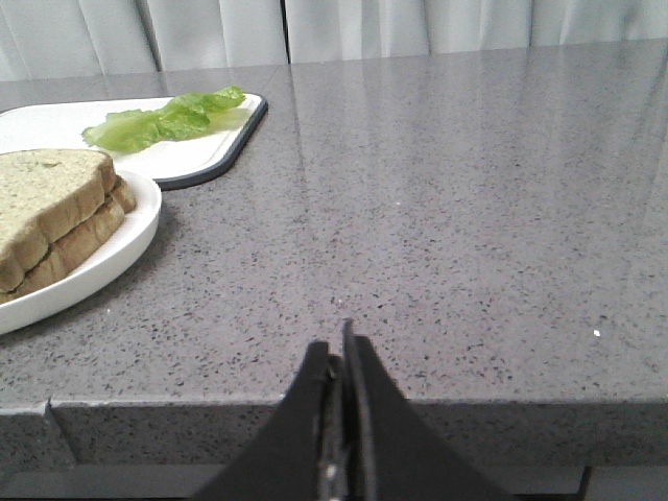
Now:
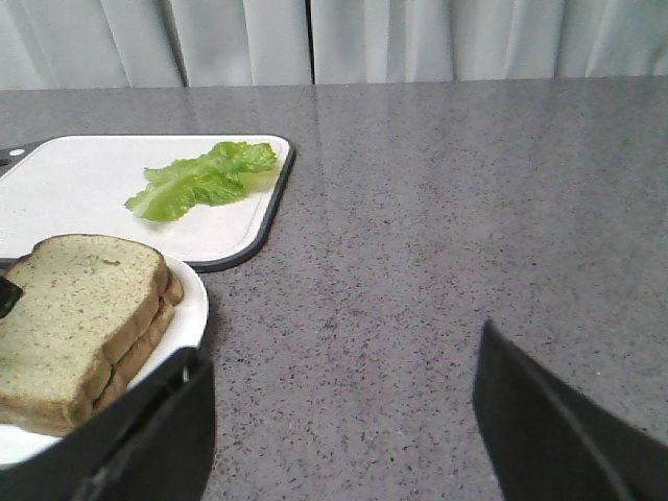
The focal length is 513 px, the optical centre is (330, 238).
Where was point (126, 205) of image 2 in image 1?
[83, 134]
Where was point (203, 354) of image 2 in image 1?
[156, 249]
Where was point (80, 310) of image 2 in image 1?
[13, 195]
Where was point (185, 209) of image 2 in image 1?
[147, 144]
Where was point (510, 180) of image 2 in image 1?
[489, 112]
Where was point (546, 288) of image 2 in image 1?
[532, 181]
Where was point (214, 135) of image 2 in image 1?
hidden
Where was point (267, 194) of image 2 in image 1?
[236, 131]
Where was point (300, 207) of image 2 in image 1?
[270, 141]
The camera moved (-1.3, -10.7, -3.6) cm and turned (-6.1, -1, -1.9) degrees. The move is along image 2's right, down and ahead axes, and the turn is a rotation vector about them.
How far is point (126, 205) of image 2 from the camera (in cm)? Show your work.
Match in image 1: (83, 134)
Lens distortion: small
With the camera's turn undone = (83, 134) rotated by (6.1, 1, 1.9) degrees = (92, 69)
Shift in y = 69 - 205 = -136 px
Pixels from centre = 69 - 238 = -169 px
Depth = (focal length * move down - pixels from centre * move ahead) / shift = (513 * (-10.7) - (-169) * (-3.6)) / (-136) = (-5489.1 - 608.4) / (-136) = -6097.5 / (-136) = 44.8 cm
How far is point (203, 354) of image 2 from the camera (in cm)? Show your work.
Match in image 1: (156, 249)
Lens distortion: small
With the camera's turn undone = (156, 249) rotated by (6.1, 1, 1.9) degrees = (166, 189)
Shift in y = 189 - 354 = -165 px
Pixels from centre = 189 - 238 = -49 px
Depth = (focal length * move down - pixels from centre * move ahead) / shift = (513 * (-10.7) - (-49) * (-3.6)) / (-165) = (-5489.1 - 176.4) / (-165) = -5665.5 / (-165) = 34.3 cm
